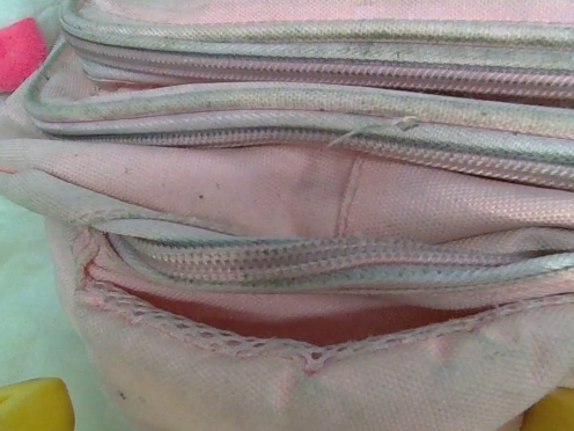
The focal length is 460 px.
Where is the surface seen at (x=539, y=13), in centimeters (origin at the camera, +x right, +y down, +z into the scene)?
(5.6, -4.4, 10.1)

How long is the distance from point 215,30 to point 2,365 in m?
0.128

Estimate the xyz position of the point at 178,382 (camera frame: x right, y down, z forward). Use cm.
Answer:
(-2.1, 3.3, 8.8)

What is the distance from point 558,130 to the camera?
0.089 m

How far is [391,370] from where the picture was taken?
8.0 cm

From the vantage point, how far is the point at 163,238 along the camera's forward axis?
0.313 ft

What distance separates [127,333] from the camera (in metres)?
0.092

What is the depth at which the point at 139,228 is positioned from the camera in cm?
9.7

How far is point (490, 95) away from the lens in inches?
3.92

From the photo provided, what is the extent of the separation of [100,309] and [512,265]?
8.3 cm

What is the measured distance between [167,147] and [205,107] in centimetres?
1.4

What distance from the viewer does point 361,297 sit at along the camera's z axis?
0.304 ft

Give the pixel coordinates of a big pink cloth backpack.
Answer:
(369,189)

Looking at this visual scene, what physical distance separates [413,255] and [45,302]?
13.8cm

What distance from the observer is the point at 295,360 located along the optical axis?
84mm
